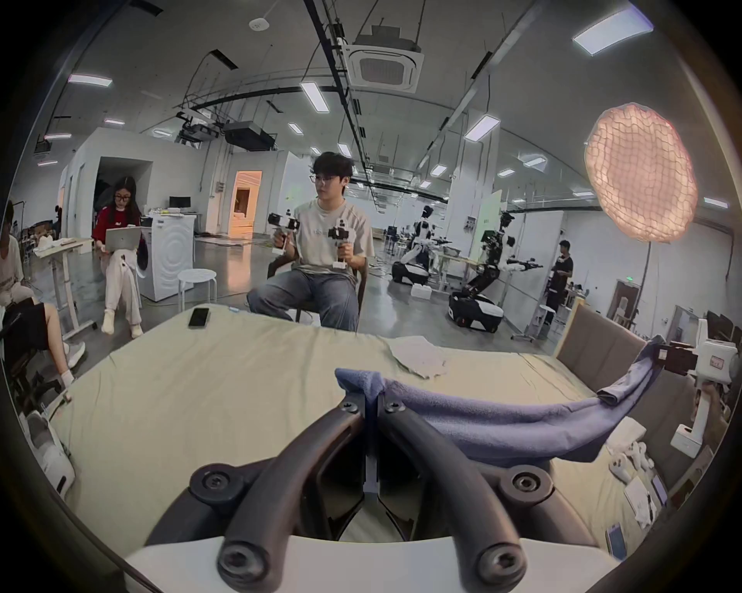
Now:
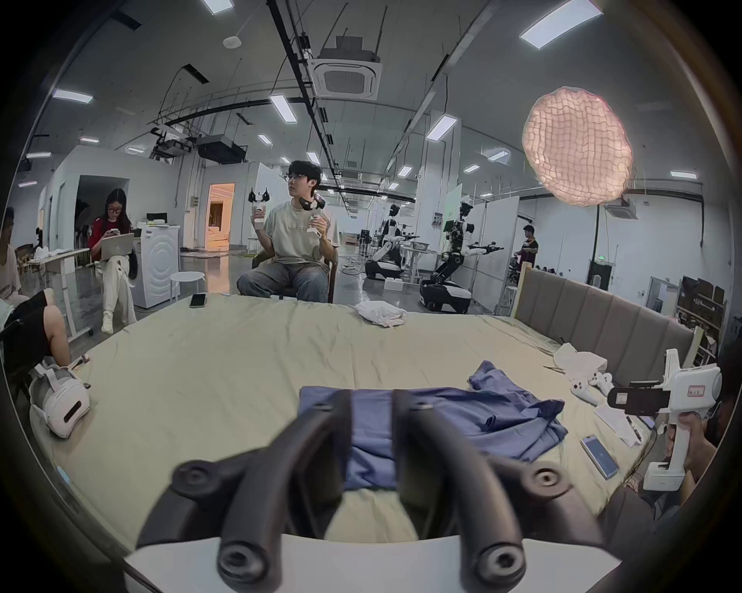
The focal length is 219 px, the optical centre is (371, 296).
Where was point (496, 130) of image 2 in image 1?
[536, 136]
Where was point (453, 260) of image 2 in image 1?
[487, 274]
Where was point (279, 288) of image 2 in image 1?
[297, 303]
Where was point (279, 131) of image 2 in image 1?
[310, 121]
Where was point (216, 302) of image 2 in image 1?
[220, 322]
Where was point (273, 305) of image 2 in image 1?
[287, 332]
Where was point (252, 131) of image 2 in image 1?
[283, 119]
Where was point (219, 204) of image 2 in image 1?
[246, 190]
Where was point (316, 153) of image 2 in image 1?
[347, 145]
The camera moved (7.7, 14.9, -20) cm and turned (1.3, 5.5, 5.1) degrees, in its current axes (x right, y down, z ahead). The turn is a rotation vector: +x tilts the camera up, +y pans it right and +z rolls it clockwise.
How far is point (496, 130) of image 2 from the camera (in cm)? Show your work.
Match in image 1: (536, 136)
Lens distortion: too large to triangulate
Depth by eye ≈ 455.4 cm
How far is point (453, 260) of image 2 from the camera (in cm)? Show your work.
Match in image 1: (487, 274)
Lens distortion: too large to triangulate
Depth by eye ≈ 276.6 cm
